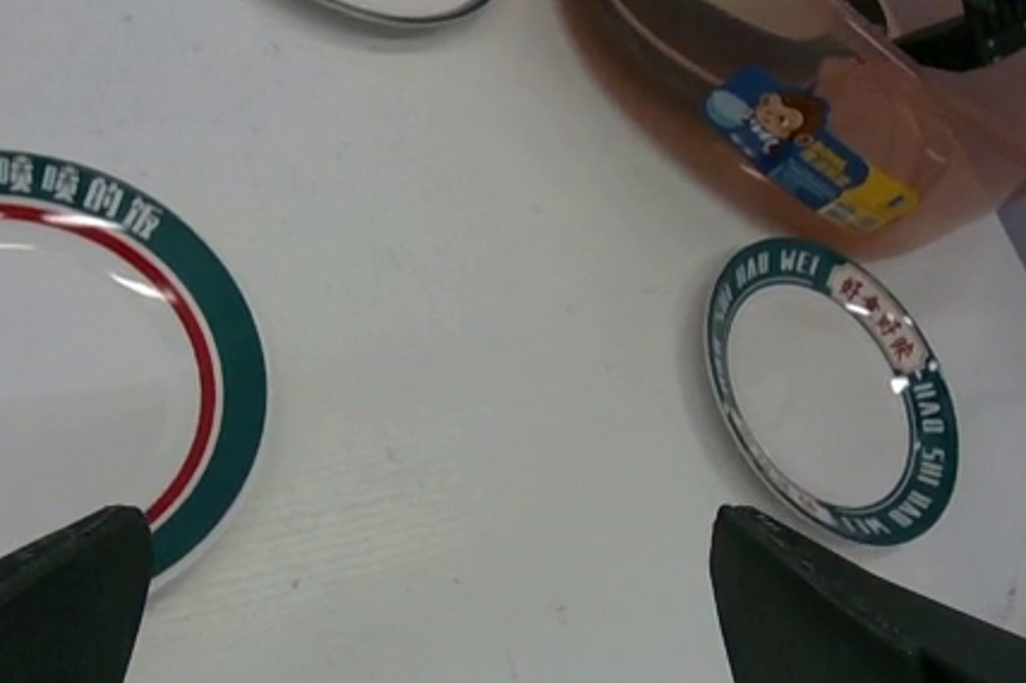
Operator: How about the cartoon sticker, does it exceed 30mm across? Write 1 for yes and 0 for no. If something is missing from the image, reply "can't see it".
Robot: 1
